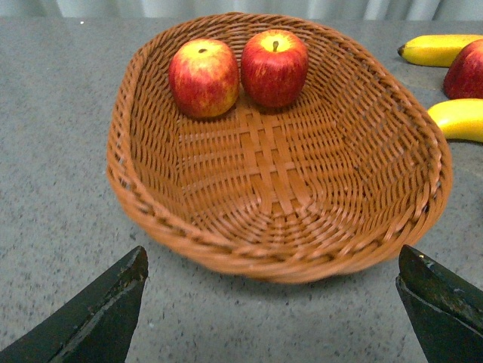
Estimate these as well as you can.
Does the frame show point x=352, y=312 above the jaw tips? no
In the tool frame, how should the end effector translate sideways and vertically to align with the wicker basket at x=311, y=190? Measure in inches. right by 1.9 inches, then down by 2.3 inches
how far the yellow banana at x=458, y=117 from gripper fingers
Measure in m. 0.290 metres
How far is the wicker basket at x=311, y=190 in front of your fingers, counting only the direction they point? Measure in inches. 5.3 inches
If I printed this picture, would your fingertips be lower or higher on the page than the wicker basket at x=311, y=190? lower
